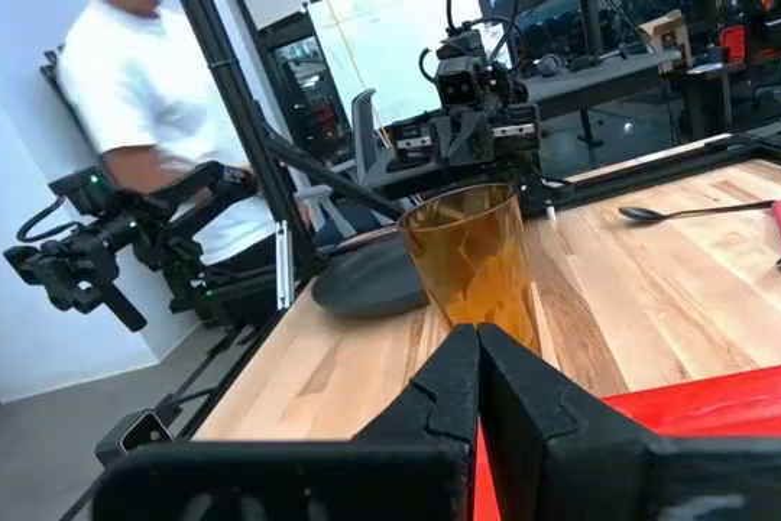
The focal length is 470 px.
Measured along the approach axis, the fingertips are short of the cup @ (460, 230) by 7.0 inches.
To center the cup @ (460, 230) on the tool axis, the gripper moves 0.1 inches to the right and 1.0 inches down.
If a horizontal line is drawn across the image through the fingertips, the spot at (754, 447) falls below it.
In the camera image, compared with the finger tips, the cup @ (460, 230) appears higher.
